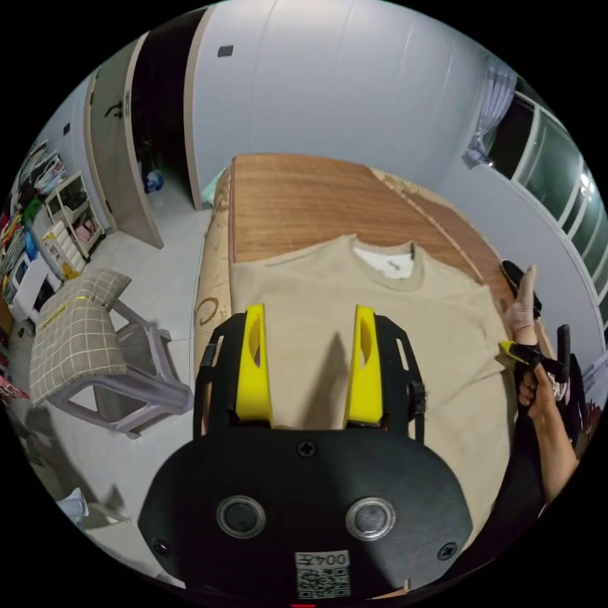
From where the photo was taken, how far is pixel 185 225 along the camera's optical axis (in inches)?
50.99

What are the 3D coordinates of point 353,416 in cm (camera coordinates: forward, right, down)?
(6.2, 1.9, 4.2)

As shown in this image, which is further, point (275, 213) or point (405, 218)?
point (405, 218)

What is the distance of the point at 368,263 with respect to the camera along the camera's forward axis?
366 millimetres

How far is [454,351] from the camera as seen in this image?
0.933ft

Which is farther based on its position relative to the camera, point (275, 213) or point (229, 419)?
point (275, 213)

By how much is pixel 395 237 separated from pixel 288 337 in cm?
46.2

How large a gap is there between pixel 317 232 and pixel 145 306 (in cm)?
113.3

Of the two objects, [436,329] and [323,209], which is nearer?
[436,329]

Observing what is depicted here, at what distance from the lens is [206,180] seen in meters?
1.240

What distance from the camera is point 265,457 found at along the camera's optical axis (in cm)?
4.3

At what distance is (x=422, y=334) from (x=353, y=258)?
203 millimetres

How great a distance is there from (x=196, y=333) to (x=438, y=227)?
3.266 feet

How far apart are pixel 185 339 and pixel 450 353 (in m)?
1.052

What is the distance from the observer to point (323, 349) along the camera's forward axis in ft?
0.795

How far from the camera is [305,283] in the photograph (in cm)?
29.9

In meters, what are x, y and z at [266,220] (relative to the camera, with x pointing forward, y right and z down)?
(0.401, -0.097, -0.220)

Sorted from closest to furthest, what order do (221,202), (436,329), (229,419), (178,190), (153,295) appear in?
(229,419), (436,329), (221,202), (153,295), (178,190)

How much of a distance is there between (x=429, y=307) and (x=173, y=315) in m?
1.151

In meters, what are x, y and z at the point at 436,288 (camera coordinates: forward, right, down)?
(0.376, 0.323, -0.053)

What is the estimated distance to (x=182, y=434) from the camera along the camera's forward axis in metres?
0.555

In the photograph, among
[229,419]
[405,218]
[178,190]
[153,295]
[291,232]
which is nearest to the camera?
[229,419]

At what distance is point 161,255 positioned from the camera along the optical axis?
1.073 metres
